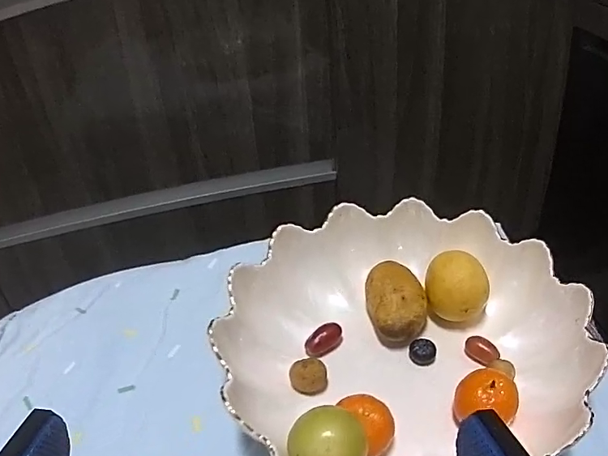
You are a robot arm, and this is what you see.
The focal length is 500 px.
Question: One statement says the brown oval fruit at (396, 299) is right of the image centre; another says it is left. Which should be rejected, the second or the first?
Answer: the second

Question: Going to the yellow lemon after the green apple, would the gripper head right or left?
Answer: right

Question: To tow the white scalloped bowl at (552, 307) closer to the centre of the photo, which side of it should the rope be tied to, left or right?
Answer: left

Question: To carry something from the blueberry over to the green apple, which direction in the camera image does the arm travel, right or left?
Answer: left

